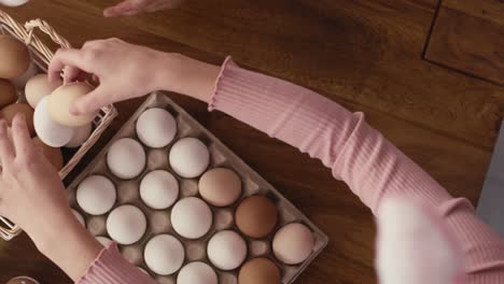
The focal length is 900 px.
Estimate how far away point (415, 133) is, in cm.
112.3
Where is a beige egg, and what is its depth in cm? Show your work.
Pixel: (65, 103)
Edge pixels: (66, 125), (72, 83)
Apparent size = sqrt((72 - 66)^2 + (125 - 83)^2) = 42 px
Actual size: about 4.4 cm
Depth = focal length * actual size / apparent size = 900 * 4.4 / 42 = 94.3 cm
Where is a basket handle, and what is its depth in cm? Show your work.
Pixel: (46, 31)
Edge pixels: (25, 25), (70, 47)
Apparent size = sqrt((70 - 25)^2 + (47 - 25)^2) = 50 px
Actual size: about 5.5 cm
Depth = focal length * actual size / apparent size = 900 * 5.5 / 50 = 99.0 cm
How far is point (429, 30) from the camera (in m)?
1.155
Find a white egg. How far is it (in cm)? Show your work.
Pixel: (50, 127)
Edge pixels: (36, 108), (64, 144)
Apparent size = sqrt((64 - 36)^2 + (144 - 108)^2) = 46 px
Actual size: about 5.0 cm
Depth = focal length * actual size / apparent size = 900 * 5.0 / 46 = 97.8 cm
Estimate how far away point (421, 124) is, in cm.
112.6
